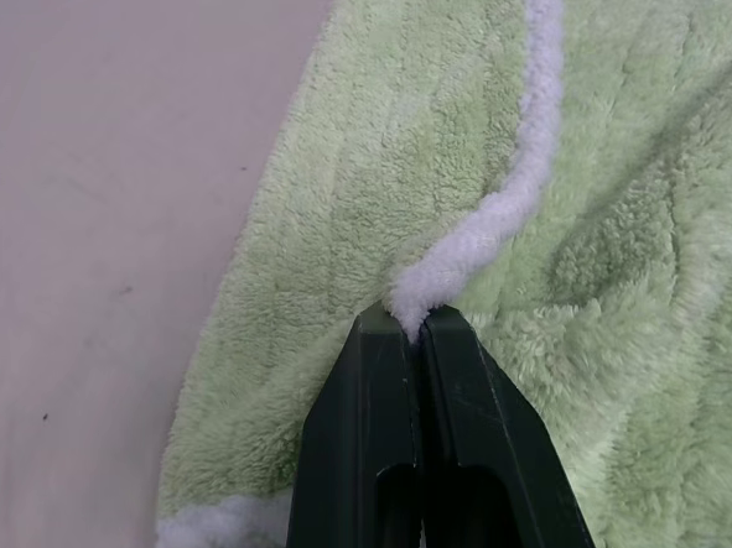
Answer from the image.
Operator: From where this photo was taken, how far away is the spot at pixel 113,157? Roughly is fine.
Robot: Approximately 0.17 m
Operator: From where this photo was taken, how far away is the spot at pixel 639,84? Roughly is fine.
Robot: Approximately 0.11 m
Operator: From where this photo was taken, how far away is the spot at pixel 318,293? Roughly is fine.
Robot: Approximately 0.11 m
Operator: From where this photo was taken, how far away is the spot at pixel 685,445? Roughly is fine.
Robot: Approximately 0.08 m
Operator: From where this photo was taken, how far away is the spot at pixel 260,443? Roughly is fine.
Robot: Approximately 0.09 m
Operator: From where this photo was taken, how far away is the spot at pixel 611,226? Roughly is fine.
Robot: Approximately 0.09 m
